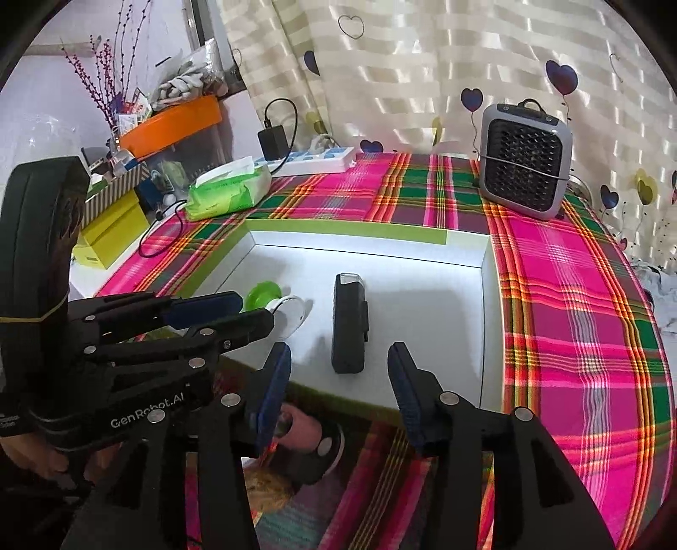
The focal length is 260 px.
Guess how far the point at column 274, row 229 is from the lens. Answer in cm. 26.3
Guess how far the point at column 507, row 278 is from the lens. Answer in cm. 19.5
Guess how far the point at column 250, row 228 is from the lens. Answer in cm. 27.4
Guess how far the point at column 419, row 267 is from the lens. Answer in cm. 21.9
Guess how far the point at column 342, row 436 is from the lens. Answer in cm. 11.1
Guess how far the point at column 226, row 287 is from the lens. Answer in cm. 24.5
